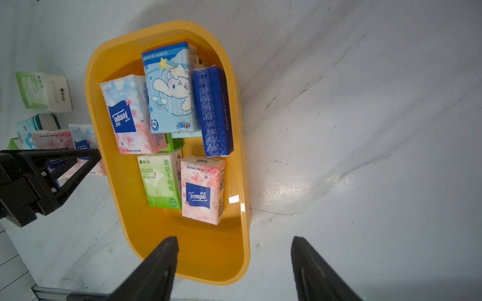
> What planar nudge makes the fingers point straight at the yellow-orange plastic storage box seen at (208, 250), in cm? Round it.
The move is 4 cm left and 12 cm down.
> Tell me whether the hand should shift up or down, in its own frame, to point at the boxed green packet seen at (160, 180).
In the gripper's own frame, pointing straight at the boxed green packet seen at (160, 180) requires the gripper to move down.
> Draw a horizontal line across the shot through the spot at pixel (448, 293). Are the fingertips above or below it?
The fingertips appear above the spot at pixel (448, 293) in the shot.
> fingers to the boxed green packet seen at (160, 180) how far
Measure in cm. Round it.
Distance is 16 cm.
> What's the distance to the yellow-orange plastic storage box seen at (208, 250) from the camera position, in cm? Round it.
22 cm.
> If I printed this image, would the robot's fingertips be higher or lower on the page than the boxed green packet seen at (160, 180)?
The robot's fingertips are lower in the image.
